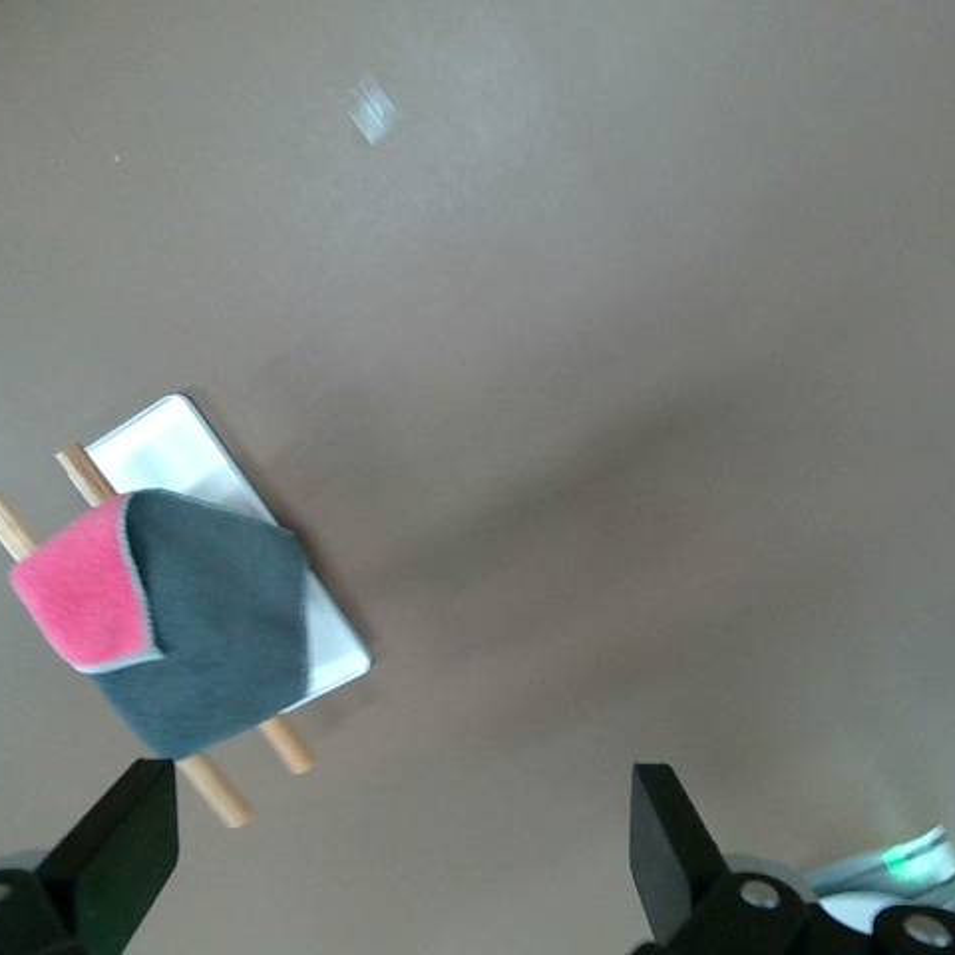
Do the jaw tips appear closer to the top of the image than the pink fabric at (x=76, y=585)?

No.

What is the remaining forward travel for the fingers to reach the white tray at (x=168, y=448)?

About 36.8 cm.

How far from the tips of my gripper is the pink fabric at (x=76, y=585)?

About 31.3 cm.

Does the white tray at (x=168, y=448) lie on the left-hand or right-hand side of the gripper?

Left.

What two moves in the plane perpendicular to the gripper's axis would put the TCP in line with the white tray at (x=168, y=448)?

18.7 cm to the left, 5.6 cm up.

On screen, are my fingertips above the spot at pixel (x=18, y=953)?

Yes.

